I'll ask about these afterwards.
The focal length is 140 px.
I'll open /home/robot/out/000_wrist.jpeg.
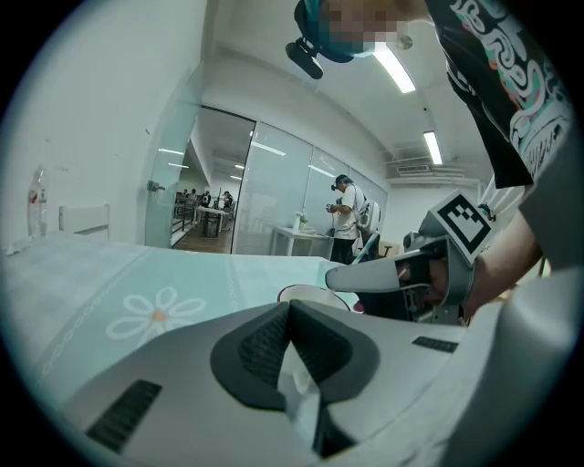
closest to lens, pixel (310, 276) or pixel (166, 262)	pixel (166, 262)
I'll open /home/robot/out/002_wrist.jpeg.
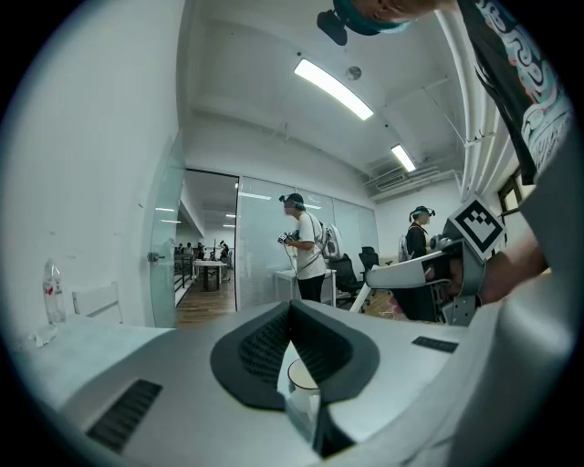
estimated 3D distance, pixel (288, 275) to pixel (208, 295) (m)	2.3
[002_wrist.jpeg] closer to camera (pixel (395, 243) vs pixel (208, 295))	pixel (208, 295)
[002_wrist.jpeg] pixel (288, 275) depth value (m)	1.7
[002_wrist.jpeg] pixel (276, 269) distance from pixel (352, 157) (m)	3.2
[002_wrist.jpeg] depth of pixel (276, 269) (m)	2.2
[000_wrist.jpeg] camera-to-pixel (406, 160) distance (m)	2.8
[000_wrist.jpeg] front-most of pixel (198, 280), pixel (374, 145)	pixel (198, 280)
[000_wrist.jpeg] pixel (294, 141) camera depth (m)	2.1
